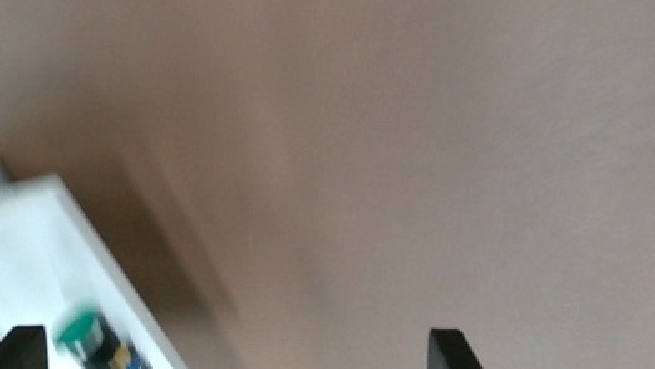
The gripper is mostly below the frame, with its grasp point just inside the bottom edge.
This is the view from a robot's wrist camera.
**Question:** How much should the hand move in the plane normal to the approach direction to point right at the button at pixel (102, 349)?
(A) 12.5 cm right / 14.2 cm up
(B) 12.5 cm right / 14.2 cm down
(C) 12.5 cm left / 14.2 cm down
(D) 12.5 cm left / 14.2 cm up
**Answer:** C

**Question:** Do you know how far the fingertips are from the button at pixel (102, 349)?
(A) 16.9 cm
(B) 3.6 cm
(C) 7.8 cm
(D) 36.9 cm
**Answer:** D

